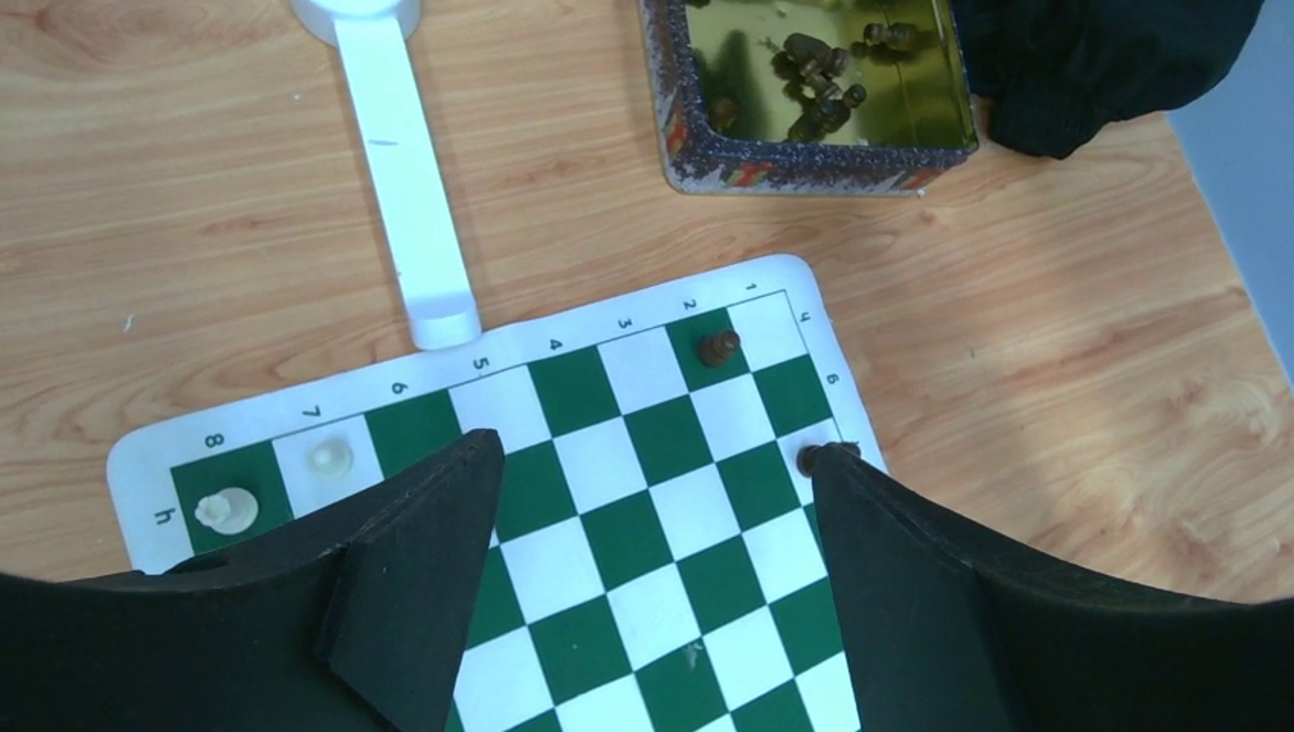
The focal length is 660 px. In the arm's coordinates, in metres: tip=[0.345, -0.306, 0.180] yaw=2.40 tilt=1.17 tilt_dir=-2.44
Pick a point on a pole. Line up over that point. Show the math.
Pole: pixel (406, 170)
Going straight down, the gripper lands at: (552, 507)
Offset right in the image ≈ -0.079 m
Offset up in the image ≈ 0.144 m
Image right, in the arm's axes = (cos(yaw), sin(yaw)) = (cos(2.40), sin(2.40)) = (-0.737, 0.675)
Image up, in the arm's axes = (-sin(yaw), cos(yaw)) = (-0.675, -0.737)
Move = offset right * image right + offset up * image up = -0.079 * (-0.737, 0.675) + 0.144 * (-0.675, -0.737) = (-0.039, -0.159) m
Target = tip + move = (0.345, -0.306) + (-0.039, -0.159) = (0.306, -0.465) m
Distance to move = sqrt((-0.039)^2 + (-0.159)^2) = 0.164 m
Lined up already (within 0.02 m)? 0.164 >= 0.02, so no
